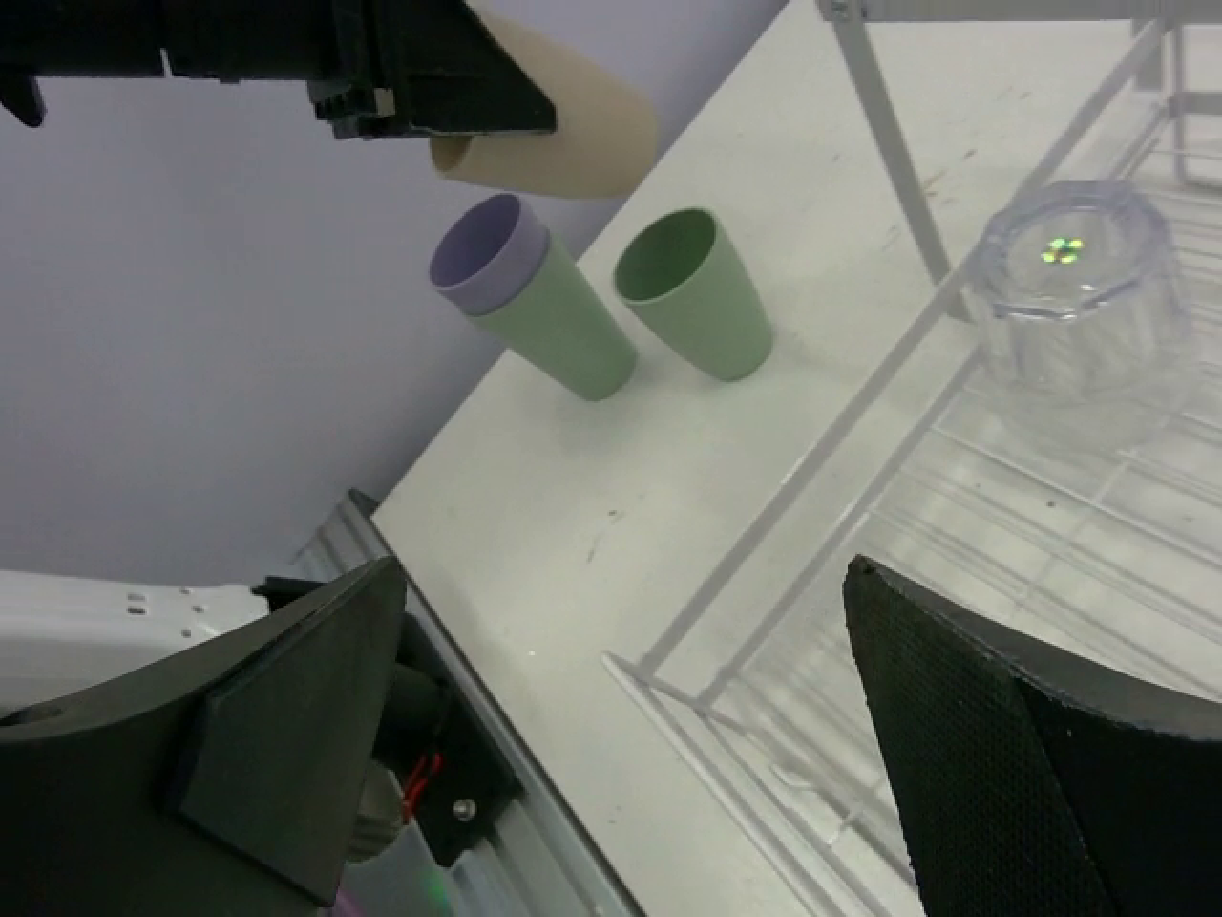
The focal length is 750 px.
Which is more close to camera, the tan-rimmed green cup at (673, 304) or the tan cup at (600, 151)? tan cup
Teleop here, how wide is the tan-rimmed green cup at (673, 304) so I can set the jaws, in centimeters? 6.7
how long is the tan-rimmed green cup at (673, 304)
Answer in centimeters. 11.9
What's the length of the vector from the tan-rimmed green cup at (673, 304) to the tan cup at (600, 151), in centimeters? 10.8
